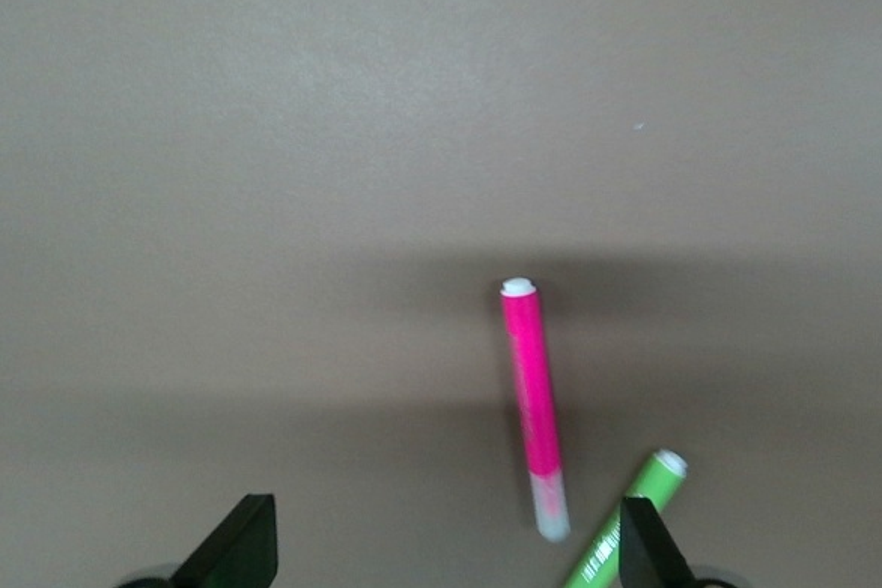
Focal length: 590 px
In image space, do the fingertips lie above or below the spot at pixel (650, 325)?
Below.
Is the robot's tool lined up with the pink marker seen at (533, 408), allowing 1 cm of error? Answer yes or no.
No.
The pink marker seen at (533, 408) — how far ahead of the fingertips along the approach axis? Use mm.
Around 113 mm.
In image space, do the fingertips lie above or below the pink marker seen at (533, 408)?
Below.
